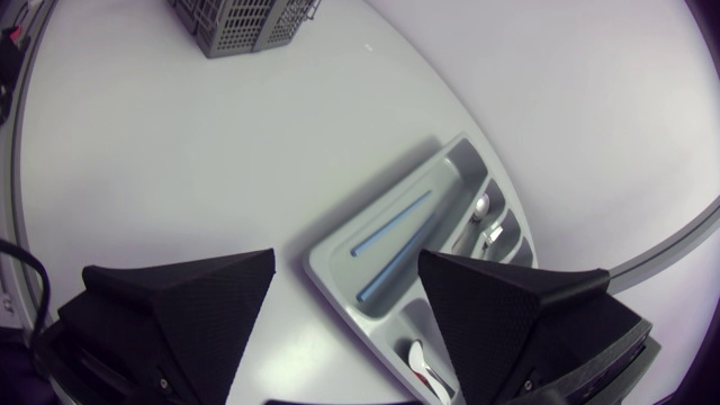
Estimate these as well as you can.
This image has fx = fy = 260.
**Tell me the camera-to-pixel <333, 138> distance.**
12.0 inches.

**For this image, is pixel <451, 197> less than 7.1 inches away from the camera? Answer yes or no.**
No.

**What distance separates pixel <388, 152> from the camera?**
13.9 inches.

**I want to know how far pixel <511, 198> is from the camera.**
22.6 inches.

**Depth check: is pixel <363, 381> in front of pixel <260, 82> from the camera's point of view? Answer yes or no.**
Yes.

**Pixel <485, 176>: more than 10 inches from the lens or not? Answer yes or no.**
Yes.

